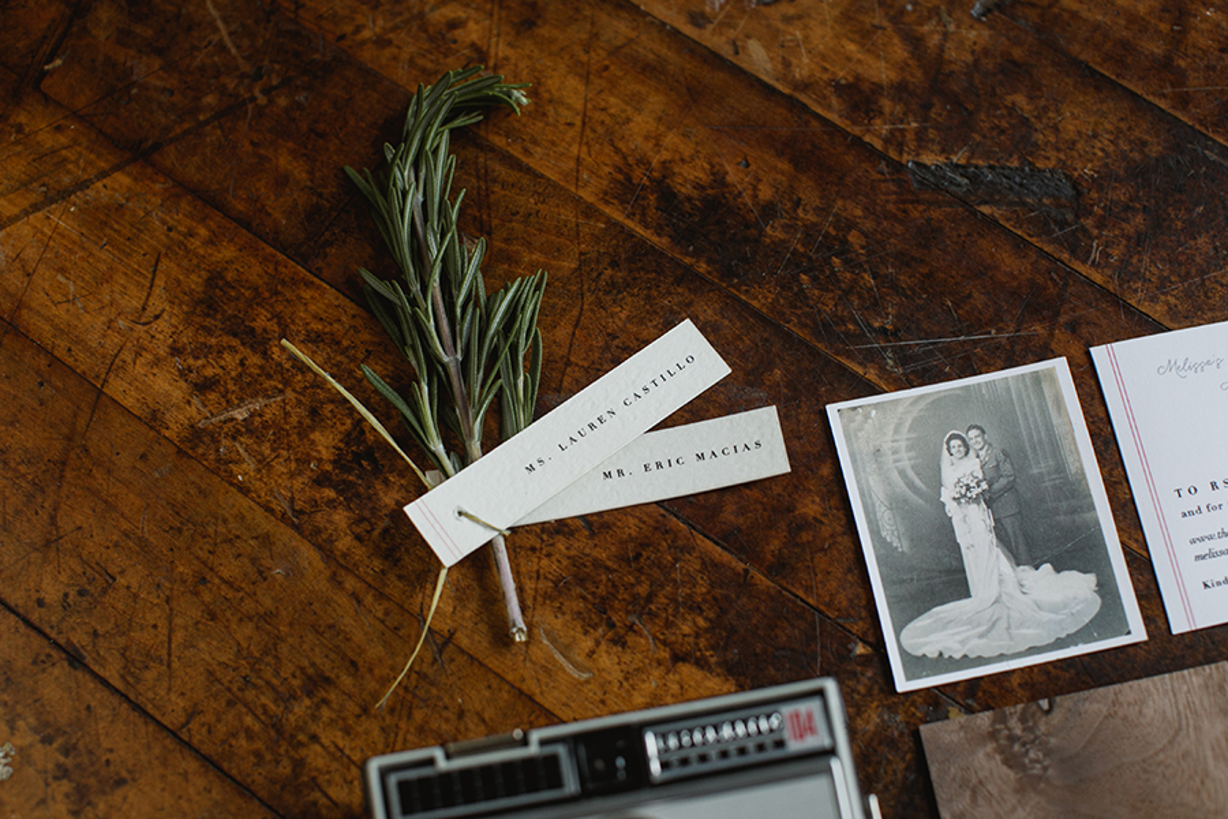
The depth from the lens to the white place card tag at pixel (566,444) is 26.4 centimeters.
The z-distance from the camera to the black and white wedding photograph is 26.5 centimeters.
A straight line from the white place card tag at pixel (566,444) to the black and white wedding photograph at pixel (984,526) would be 11.0 centimeters long.
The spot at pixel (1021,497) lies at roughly 26.6 centimeters from the camera.
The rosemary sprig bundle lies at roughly 26.6 centimeters from the camera.
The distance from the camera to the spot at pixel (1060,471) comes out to 26.7 centimeters.
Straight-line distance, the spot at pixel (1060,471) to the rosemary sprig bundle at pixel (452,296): 16.5 centimeters.
